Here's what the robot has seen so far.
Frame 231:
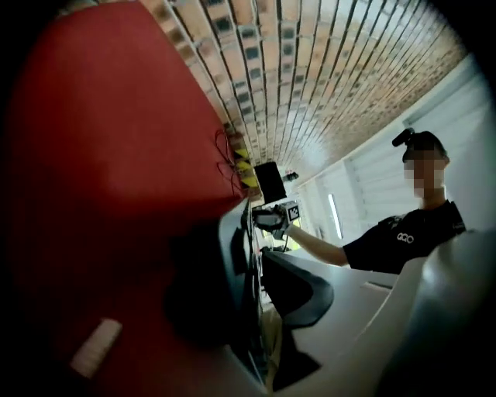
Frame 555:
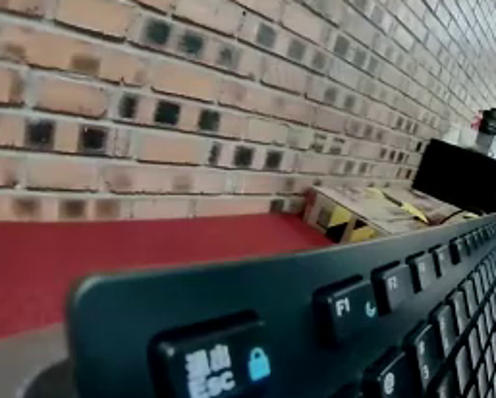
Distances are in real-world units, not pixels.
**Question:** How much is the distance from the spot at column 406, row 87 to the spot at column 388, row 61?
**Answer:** 15.2 centimeters.

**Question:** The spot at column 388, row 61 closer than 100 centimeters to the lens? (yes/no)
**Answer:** Yes.

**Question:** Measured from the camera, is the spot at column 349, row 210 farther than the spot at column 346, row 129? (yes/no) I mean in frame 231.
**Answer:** Yes.

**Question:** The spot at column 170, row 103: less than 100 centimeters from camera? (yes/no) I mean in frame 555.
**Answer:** Yes.

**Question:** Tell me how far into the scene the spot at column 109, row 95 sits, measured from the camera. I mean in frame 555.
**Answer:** 45.0 centimeters.

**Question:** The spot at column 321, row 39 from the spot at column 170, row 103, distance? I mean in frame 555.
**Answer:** 34.8 centimeters.

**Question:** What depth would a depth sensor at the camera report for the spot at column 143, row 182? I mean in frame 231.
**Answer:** 7.3 centimeters.

